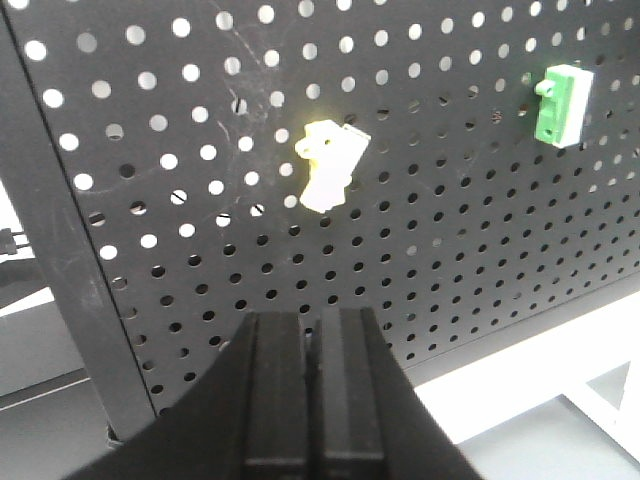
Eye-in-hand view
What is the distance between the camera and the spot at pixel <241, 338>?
9.4 cm.
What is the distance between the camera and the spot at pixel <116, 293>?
20.9 cm.
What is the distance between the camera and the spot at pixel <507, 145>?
25.6 cm.
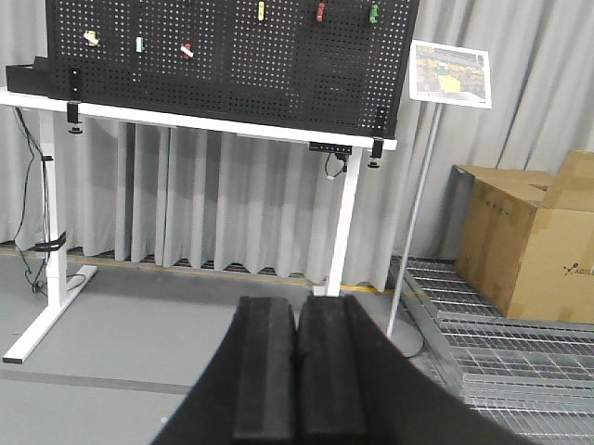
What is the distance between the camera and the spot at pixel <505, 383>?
149.4 cm.
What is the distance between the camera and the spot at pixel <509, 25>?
204.5 cm.
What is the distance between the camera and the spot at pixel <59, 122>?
156.4 cm.
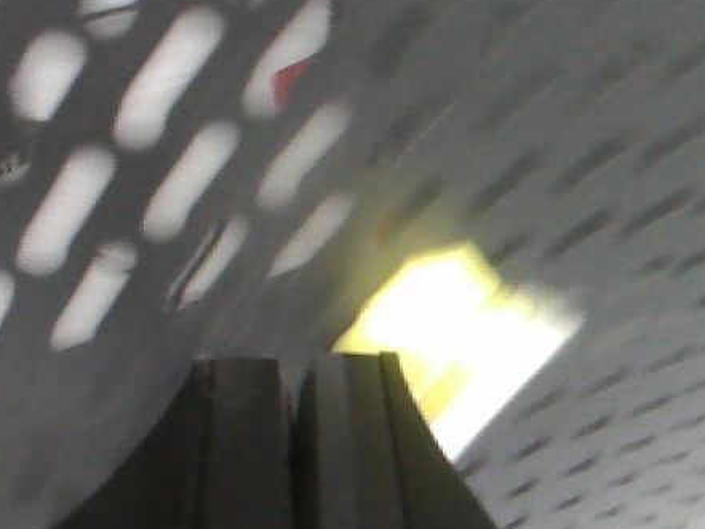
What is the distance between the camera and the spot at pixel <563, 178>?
13.2 cm.
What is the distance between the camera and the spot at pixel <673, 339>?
18.1 cm.
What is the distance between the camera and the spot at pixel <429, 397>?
15.6 cm.
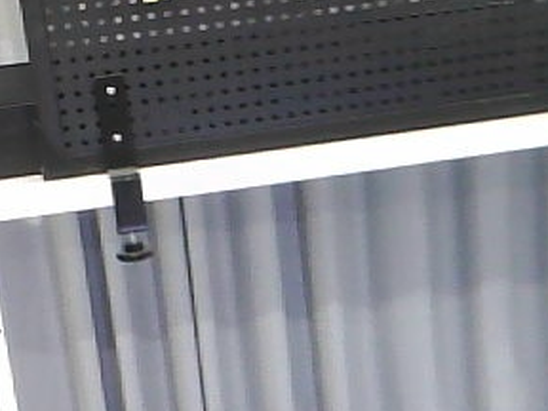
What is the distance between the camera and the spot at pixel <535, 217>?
179.3 cm.
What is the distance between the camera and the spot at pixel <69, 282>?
161.3 cm.
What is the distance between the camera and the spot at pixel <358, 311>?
176.0 cm.
